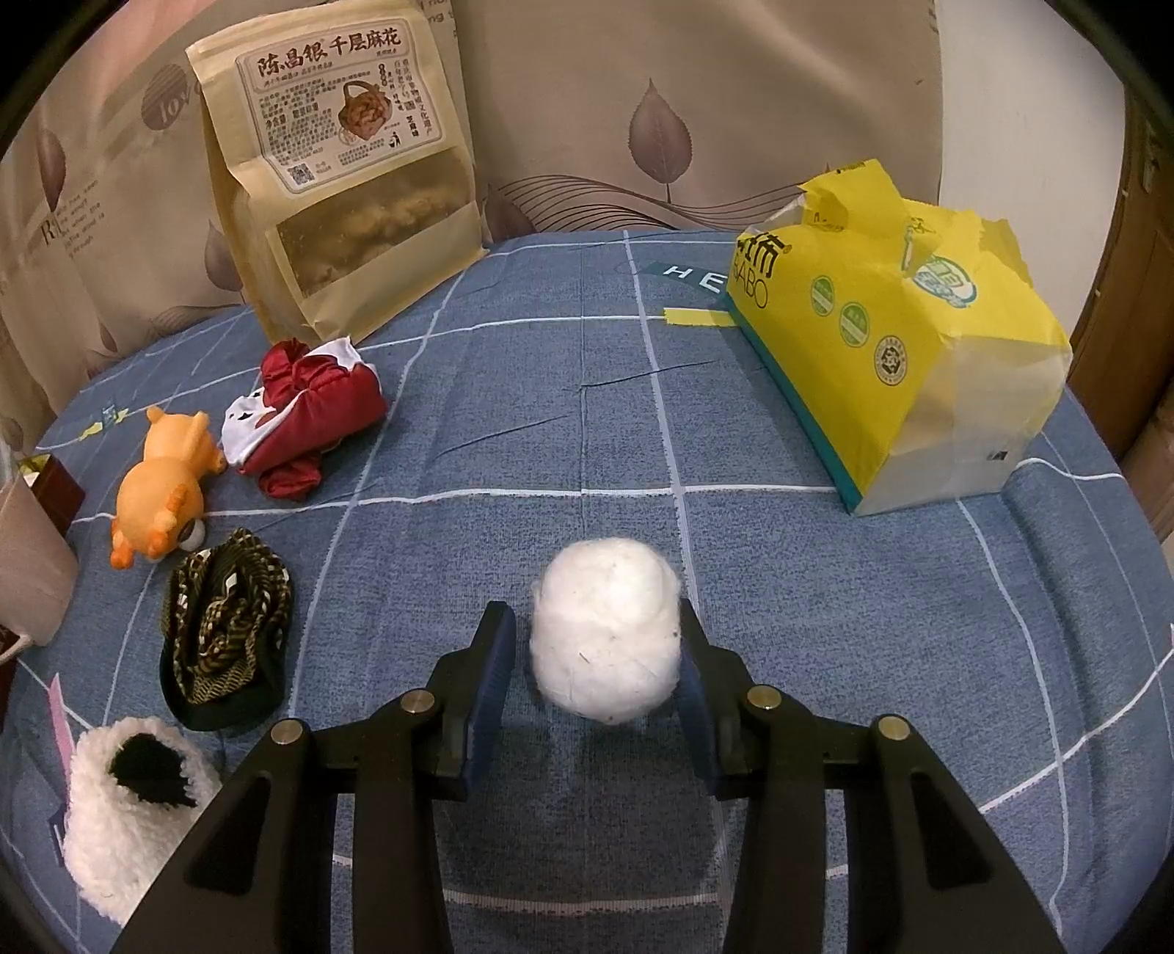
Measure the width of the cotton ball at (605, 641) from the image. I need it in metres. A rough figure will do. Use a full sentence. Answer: In reality, the cotton ball at (605, 641) is 0.03 m wide.
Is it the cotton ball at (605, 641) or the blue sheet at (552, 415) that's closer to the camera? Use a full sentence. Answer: Between the cotton ball at (605, 641) and the blue sheet at (552, 415), the one closer to the camera is the cotton ball.
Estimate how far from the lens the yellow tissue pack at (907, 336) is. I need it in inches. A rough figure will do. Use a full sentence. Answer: From where the picture was taken, the yellow tissue pack at (907, 336) is about 4 in away.
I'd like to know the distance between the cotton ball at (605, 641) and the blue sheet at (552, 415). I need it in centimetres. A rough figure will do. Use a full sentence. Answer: The distance separating the cotton ball at (605, 641) and the blue sheet at (552, 415) is roughly 11 cm.
